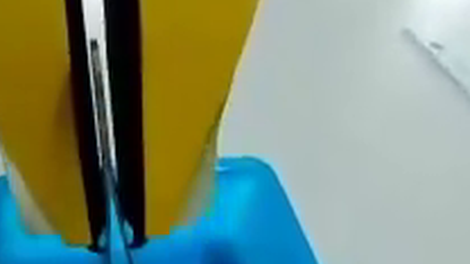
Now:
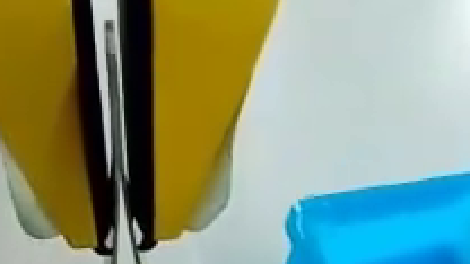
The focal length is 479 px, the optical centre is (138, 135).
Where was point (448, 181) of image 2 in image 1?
hidden
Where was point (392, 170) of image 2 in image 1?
hidden
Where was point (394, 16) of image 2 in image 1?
hidden
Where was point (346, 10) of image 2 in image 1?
hidden
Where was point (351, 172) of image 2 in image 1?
hidden
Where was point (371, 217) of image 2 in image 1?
hidden
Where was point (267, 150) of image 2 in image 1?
hidden
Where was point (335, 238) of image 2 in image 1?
hidden
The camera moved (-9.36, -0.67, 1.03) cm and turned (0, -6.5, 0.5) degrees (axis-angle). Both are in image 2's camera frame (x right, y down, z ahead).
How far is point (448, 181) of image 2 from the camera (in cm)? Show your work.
Same point in image 1: hidden, so can't triangulate
Depth: about 18.5 cm
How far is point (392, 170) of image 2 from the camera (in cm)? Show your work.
Same point in image 1: hidden, so can't triangulate
Depth: about 26.4 cm
